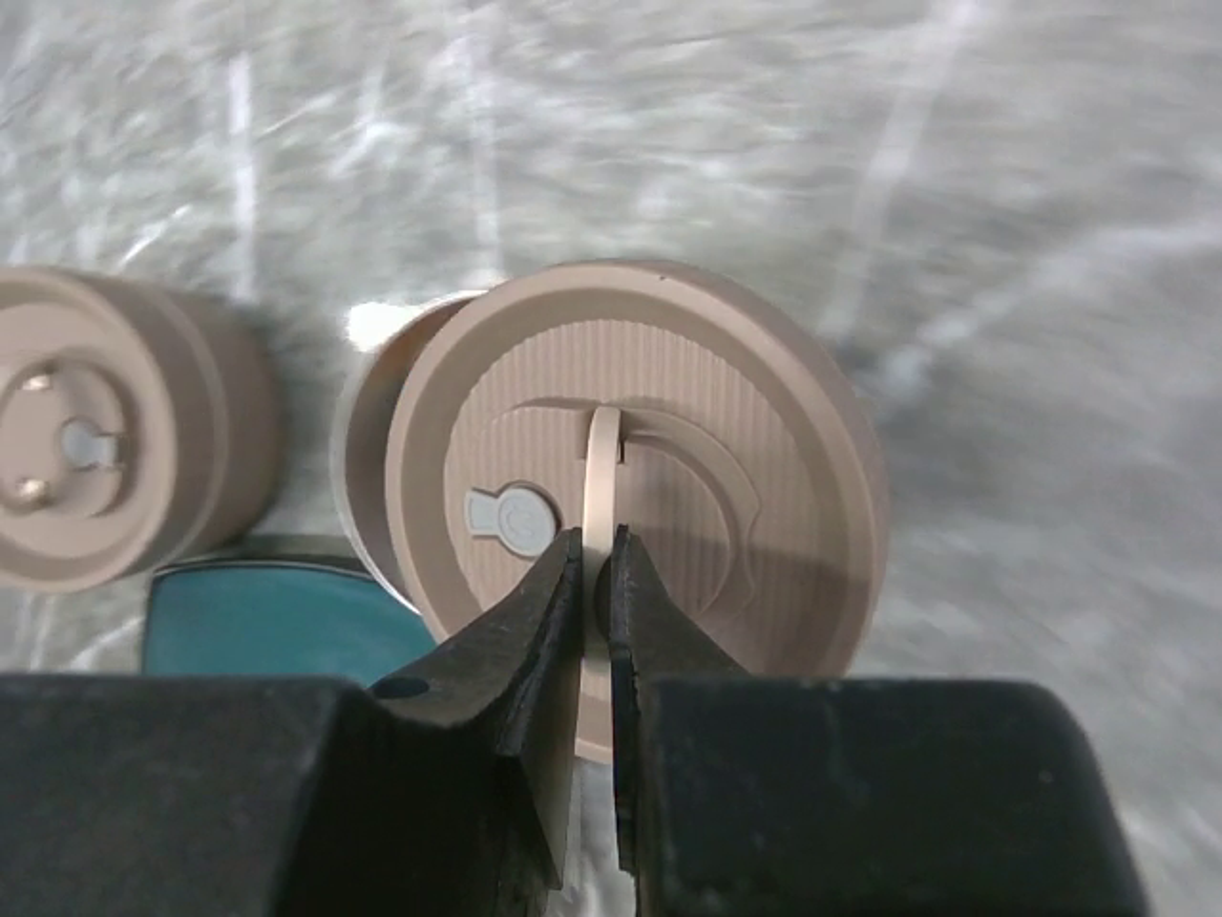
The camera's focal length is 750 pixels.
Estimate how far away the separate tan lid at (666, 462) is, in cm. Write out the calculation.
True span: about 10.8 cm
Edge pixels: (392, 432), (884, 487)
Span in the image = sqrt((884 - 392)^2 + (487 - 432)^2) = 495 px
Depth = focal length * true span / span in the image = 750 * 10.8 / 495 = 16.4 cm
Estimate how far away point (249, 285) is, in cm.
31.2
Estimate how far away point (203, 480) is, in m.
0.267
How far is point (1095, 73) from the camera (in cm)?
23.3
